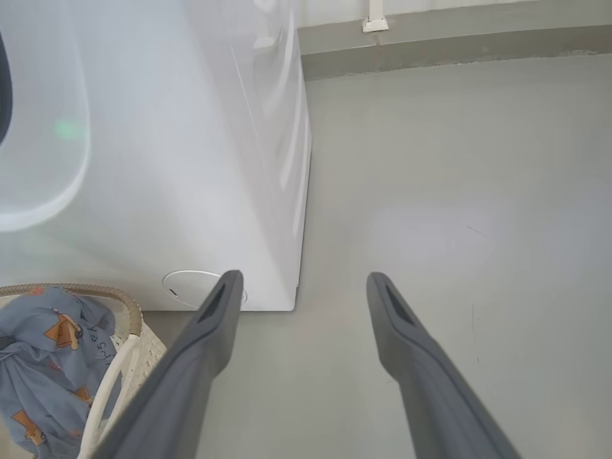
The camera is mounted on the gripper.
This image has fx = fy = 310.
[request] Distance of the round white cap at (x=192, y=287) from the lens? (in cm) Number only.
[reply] 37.4
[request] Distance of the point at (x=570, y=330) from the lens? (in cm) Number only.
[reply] 36.7
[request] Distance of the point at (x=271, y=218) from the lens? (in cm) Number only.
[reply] 30.4
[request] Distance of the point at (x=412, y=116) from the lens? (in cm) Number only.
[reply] 73.1
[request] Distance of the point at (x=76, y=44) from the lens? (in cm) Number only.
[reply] 17.0
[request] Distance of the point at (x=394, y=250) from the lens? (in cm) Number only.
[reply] 48.2
